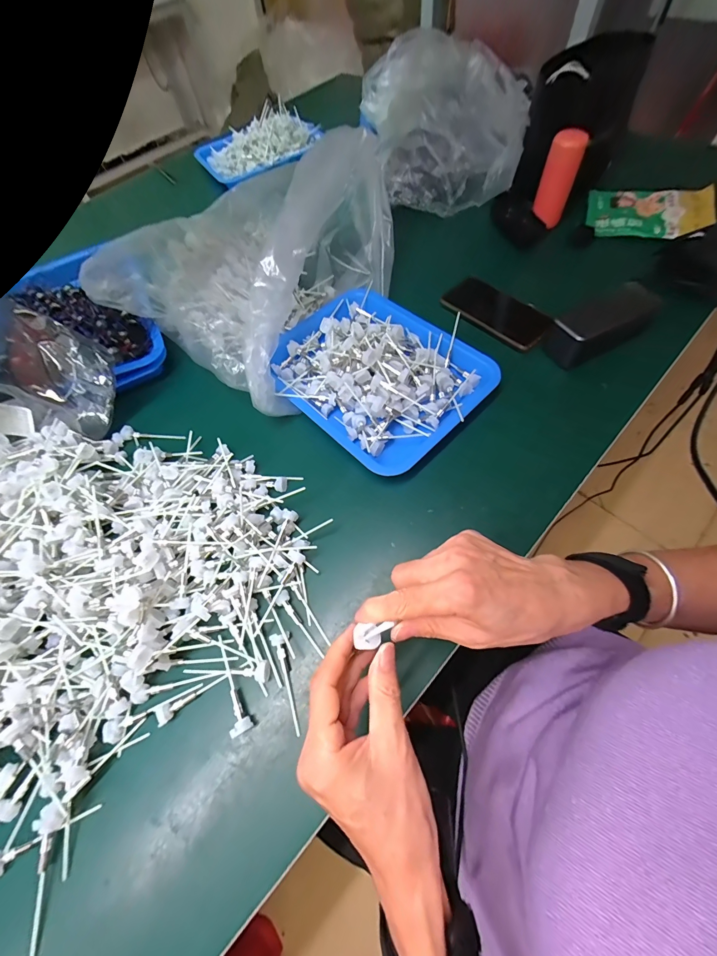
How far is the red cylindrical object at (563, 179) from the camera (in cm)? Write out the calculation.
Opposite edges: (581, 129), (546, 228)
Physical size ~ 16.6 cm
Size in the image = sqrt((581 - 546)**2 + (228 - 129)**2) = 105 px
Focal length ~ 350 px
Depth = focal length * physical size / size in the image = 350 * 16.6 / 105 = 55.3 cm
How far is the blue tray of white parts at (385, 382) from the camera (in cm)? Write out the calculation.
Opposite edges: (309, 315), (450, 433)
Physical size ~ 24.4 cm
Size in the image = sqrt((450 - 309)**2 + (433 - 315)**2) = 184 px
Depth = focal length * physical size / size in the image = 350 * 24.4 / 184 = 46.4 cm
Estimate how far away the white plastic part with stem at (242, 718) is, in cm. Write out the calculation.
Opposite edges: (220, 635), (233, 739)
Physical size ~ 9.8 cm
Size in the image = sqrt((233 - 220)**2 + (739 - 635)**2) = 105 px
Depth = focal length * physical size / size in the image = 350 * 9.8 / 105 = 32.7 cm
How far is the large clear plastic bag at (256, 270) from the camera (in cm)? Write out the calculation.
Opposite edges: (360, 127), (187, 355)
Physical size ~ 40.6 cm
Size in the image = sqrt((360 - 187)**2 + (355 - 127)**2) = 286 px
Depth = focal length * physical size / size in the image = 350 * 40.6 / 286 = 49.7 cm
